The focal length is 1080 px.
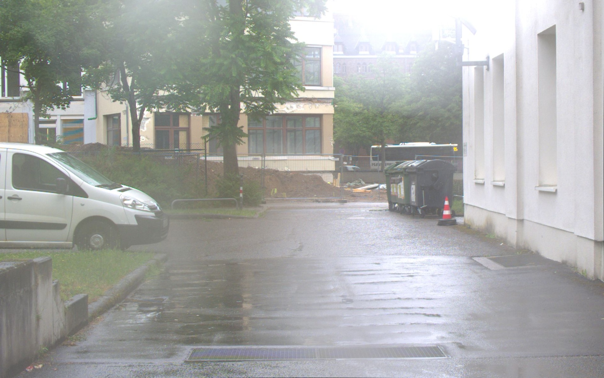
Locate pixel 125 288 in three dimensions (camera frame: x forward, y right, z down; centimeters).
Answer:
(1275, -206, 121)

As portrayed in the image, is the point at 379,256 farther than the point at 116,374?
Yes

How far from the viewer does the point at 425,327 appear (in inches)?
410

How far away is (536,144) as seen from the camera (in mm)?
16749

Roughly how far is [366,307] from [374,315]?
0.52 m

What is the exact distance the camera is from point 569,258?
1480 centimetres

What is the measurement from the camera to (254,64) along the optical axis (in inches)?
1264

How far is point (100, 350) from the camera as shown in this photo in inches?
361

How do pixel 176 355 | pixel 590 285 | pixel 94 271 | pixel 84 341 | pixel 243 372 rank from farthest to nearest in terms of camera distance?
pixel 94 271
pixel 590 285
pixel 84 341
pixel 176 355
pixel 243 372

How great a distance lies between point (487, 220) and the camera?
21599 mm

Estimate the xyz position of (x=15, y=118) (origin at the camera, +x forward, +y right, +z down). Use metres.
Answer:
(66.29, -17.47, -4.08)

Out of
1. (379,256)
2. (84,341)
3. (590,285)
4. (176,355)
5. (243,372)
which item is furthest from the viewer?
(379,256)

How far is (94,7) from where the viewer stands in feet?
112

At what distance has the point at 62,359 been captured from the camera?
870 cm

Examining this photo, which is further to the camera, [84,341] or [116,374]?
[84,341]

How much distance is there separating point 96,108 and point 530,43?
51.9m

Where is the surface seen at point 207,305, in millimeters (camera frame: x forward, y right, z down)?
(12224, -1044, 1352)

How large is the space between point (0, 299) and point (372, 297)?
577 cm

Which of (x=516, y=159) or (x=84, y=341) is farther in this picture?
(x=516, y=159)

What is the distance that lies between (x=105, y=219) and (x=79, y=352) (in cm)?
847

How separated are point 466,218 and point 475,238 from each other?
6.76 m

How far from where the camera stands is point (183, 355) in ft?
29.2

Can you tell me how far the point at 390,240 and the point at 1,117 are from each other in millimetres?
50674
